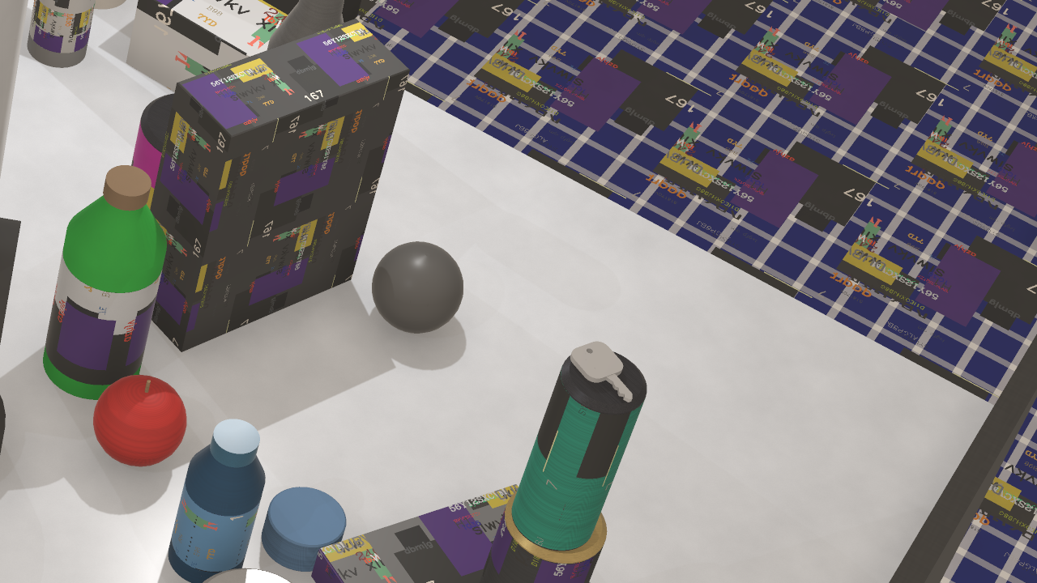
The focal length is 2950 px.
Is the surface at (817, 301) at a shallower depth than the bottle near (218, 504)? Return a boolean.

False

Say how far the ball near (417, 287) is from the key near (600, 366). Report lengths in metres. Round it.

0.4

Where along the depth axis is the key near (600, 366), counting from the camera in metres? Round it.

1.8

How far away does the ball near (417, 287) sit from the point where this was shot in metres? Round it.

2.1

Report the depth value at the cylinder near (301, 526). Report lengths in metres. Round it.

2.0

